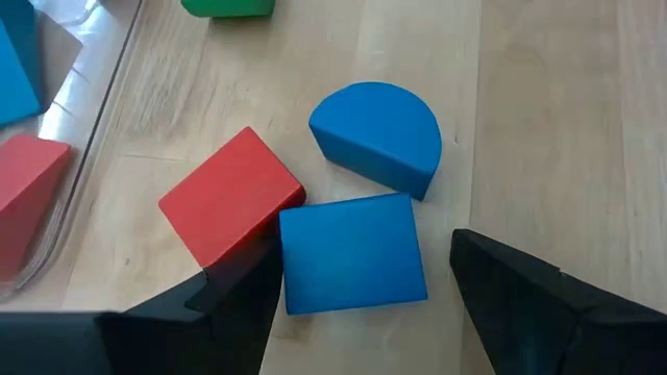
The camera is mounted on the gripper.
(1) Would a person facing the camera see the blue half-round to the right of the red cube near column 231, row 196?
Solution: no
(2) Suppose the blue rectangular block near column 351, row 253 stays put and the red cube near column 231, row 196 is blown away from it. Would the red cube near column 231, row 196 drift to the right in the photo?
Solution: no
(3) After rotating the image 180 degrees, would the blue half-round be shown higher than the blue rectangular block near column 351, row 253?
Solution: no
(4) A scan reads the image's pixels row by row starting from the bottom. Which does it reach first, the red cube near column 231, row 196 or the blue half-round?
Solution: the red cube
